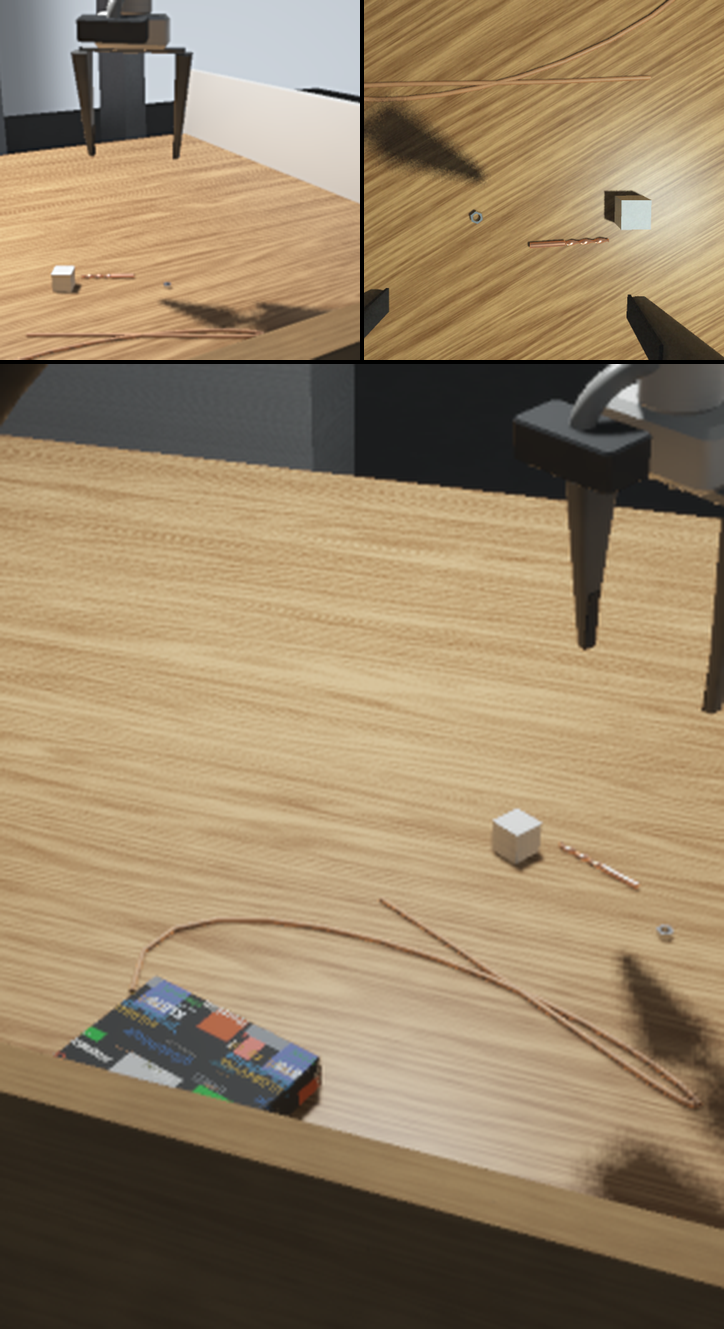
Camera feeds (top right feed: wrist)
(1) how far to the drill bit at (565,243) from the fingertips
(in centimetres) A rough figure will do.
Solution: 18 cm, roughly.
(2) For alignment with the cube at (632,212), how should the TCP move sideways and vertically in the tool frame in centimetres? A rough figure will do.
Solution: It needs 9 cm right and 1 cm up.
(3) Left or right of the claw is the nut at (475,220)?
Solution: Hmm, left.
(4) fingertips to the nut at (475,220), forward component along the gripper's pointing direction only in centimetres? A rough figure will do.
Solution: That'd be 17 cm.
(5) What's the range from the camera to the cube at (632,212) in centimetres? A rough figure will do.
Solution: It's roughly 30 cm from the lens.
